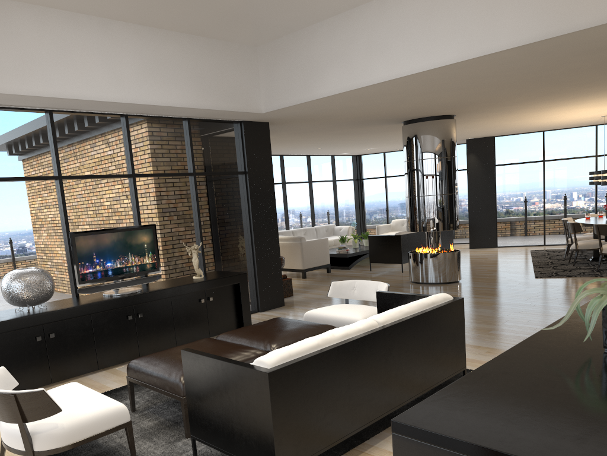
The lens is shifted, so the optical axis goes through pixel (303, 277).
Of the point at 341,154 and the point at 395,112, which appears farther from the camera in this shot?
the point at 341,154

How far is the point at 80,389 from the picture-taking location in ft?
11.6

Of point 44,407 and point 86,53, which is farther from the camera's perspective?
point 86,53

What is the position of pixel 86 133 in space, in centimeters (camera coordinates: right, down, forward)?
(-243, -162, 587)

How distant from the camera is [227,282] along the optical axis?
638 cm

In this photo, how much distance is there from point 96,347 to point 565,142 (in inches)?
450

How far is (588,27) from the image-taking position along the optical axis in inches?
161

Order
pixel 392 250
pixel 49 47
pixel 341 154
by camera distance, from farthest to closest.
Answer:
pixel 341 154 > pixel 392 250 > pixel 49 47

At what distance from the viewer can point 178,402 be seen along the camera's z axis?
4358 millimetres

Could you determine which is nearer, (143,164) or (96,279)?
(96,279)

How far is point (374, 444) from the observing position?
3381 mm

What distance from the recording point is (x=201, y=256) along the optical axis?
6.99 meters

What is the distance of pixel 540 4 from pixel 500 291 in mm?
4425

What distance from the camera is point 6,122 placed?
5.29 meters

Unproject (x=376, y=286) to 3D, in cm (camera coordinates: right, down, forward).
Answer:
(77, 9, 552)

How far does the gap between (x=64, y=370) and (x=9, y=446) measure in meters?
2.13

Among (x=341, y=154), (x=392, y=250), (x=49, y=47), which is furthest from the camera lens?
(x=341, y=154)

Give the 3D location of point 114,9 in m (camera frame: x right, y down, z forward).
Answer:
(-1.88, -2.67, 5.20)

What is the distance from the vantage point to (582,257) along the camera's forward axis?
1036 cm

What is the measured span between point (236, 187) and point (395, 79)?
112 inches

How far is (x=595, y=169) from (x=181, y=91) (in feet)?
33.5

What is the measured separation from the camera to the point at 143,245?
589cm

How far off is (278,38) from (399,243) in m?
5.00
